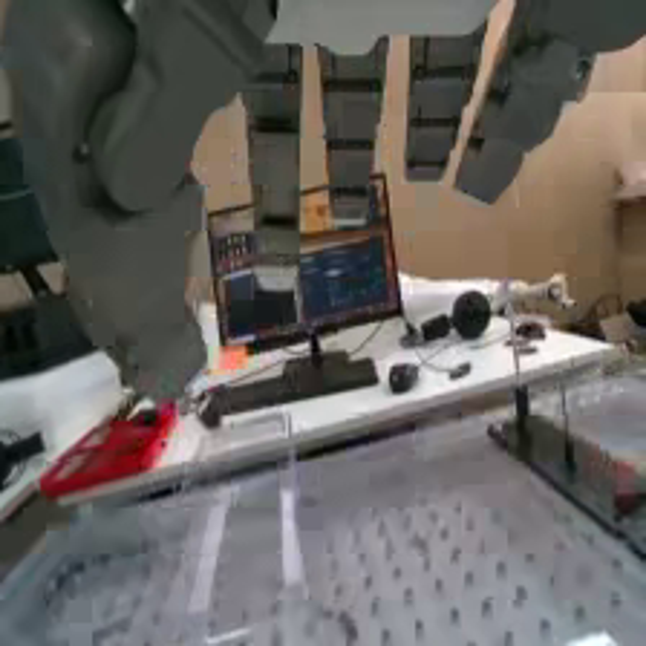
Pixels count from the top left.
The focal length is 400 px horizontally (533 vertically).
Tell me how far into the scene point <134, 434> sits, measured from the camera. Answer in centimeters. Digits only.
85.4
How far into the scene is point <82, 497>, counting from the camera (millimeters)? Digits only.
727
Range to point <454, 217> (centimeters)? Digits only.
277.3
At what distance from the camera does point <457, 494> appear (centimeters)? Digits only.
38.8
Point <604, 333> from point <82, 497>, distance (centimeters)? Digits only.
280.3
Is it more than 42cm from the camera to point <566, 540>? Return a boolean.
False
